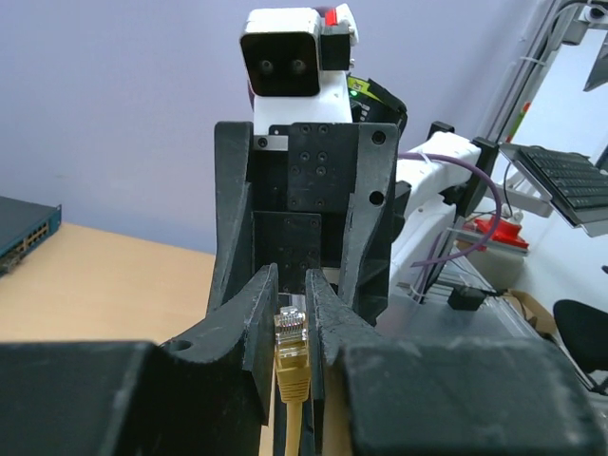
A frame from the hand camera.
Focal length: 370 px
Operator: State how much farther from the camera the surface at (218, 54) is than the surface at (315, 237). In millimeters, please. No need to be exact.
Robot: 433
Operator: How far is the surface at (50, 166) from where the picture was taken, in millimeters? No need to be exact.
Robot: 686
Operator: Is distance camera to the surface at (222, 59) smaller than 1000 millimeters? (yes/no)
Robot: yes
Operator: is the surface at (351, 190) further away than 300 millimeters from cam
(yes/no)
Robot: no
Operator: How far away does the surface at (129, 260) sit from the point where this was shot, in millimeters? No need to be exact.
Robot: 665
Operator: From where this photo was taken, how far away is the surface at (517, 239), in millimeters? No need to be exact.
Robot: 1400
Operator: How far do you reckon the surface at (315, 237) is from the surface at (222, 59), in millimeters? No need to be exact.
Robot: 551
